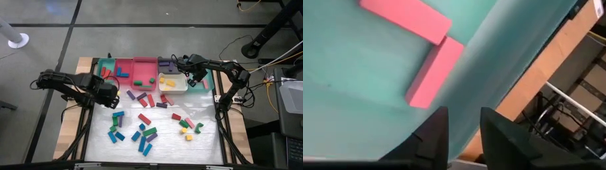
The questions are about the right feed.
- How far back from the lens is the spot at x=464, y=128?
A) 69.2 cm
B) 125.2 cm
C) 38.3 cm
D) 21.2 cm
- D
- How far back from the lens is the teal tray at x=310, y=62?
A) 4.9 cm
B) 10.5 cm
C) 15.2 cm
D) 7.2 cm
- C
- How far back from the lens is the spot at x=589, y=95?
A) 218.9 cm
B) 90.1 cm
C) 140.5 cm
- A
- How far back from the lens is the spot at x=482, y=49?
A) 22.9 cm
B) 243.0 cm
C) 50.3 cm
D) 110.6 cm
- A
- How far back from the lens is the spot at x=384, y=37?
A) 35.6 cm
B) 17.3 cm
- B
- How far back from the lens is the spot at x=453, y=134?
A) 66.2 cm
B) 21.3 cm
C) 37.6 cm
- B
